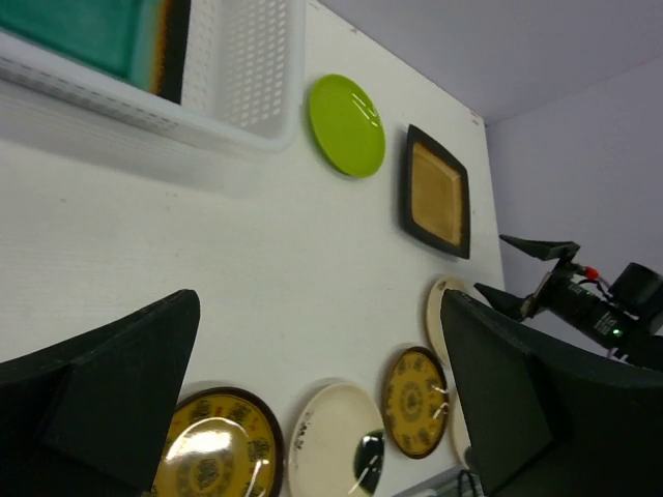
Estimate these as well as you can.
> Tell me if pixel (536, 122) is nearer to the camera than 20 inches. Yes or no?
No.
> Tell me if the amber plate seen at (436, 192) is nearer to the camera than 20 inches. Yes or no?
No.
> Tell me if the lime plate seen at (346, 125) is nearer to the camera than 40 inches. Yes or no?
Yes.
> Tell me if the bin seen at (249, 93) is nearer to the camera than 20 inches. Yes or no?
Yes.
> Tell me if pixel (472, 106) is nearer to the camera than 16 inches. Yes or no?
No.
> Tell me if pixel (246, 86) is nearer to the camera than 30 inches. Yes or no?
Yes.
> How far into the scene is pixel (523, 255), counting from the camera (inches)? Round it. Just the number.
35
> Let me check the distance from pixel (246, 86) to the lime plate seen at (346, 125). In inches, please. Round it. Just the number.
8
